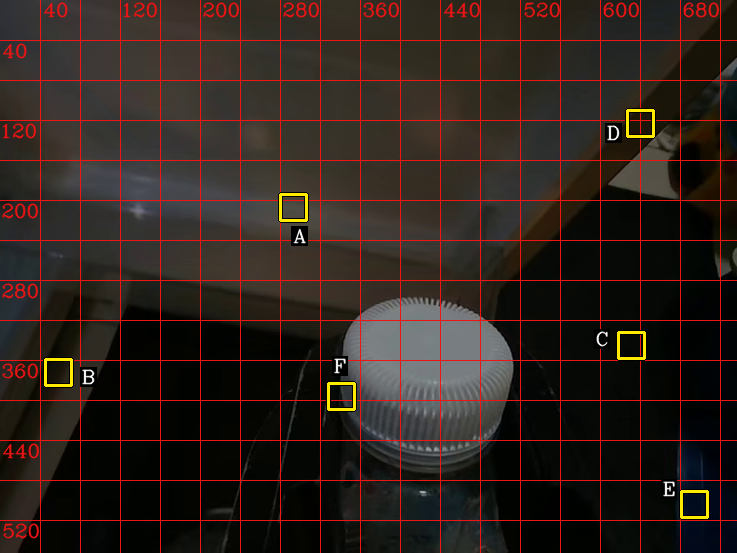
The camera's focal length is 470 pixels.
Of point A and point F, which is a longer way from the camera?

point A

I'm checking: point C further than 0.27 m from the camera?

yes

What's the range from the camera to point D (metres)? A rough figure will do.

0.19

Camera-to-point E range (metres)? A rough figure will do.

0.48

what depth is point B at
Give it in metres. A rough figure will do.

0.45

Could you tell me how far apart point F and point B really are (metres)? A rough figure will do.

0.49

